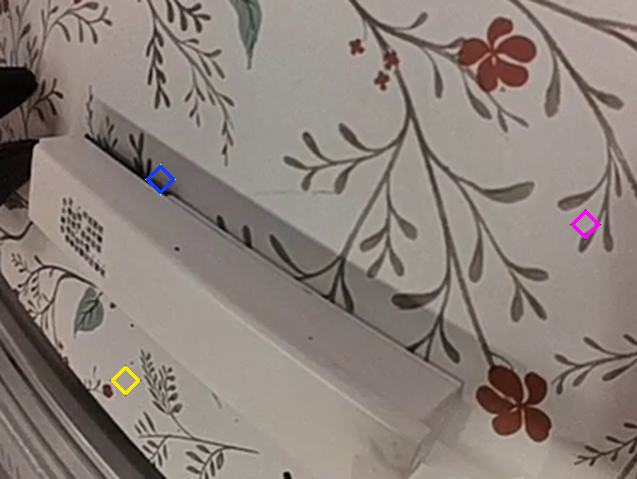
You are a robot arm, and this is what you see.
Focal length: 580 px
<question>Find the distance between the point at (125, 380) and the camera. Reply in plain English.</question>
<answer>I'd say 21.3 cm.</answer>
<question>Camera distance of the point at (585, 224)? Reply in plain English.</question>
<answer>The camera is 10.2 cm from the point at (585, 224).</answer>
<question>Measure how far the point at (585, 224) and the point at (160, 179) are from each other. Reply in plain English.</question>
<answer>Estimated: 12.5 cm.</answer>
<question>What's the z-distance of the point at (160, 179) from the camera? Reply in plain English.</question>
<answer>It's 17.7 cm away.</answer>
